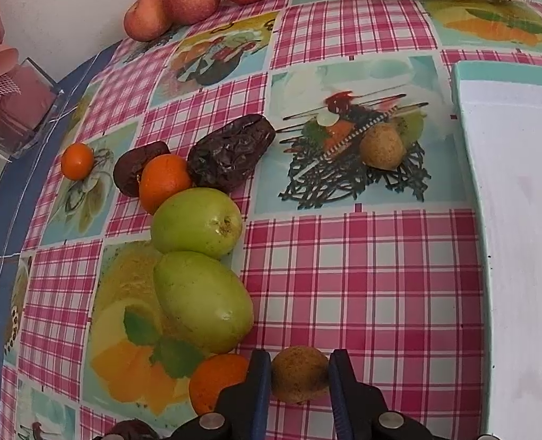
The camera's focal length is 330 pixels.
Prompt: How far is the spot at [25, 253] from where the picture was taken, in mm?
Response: 288

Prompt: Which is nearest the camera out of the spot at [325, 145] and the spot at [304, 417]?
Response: spot at [304, 417]

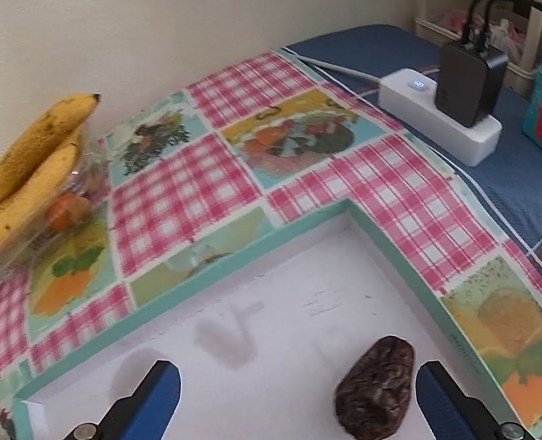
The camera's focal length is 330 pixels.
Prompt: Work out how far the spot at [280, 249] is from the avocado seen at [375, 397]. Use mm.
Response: 107

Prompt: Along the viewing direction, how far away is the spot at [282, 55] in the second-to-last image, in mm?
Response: 236

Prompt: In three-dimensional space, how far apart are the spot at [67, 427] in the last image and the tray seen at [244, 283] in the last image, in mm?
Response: 180

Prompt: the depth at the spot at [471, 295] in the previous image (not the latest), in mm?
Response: 121

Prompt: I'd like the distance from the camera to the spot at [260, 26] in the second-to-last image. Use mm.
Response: 276

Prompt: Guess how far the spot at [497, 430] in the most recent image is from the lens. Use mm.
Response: 54

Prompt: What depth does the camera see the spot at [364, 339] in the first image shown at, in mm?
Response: 131

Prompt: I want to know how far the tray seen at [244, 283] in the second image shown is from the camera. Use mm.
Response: 207

